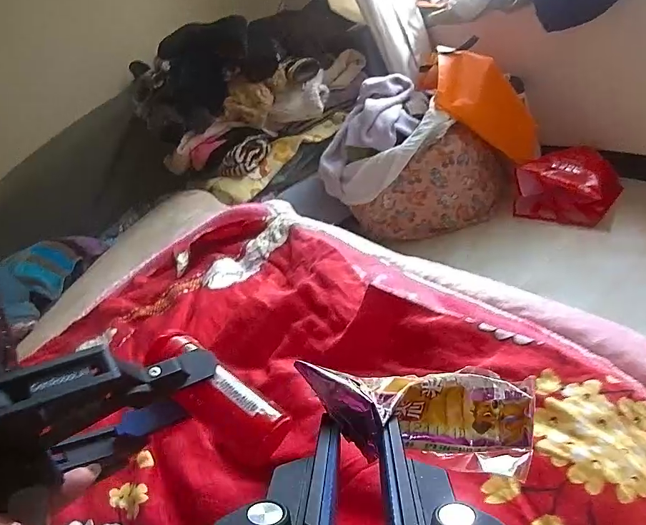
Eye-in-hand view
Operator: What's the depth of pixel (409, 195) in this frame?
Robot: It's about 139 centimetres away.
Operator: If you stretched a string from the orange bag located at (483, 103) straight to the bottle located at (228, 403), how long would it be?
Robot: I'd say 130 centimetres.
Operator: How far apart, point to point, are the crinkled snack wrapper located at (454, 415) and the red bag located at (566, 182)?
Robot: Approximately 128 centimetres.
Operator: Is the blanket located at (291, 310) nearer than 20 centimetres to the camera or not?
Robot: No
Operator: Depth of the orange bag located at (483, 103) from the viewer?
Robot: The camera is 126 centimetres from the orange bag located at (483, 103).
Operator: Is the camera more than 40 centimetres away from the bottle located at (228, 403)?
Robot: No
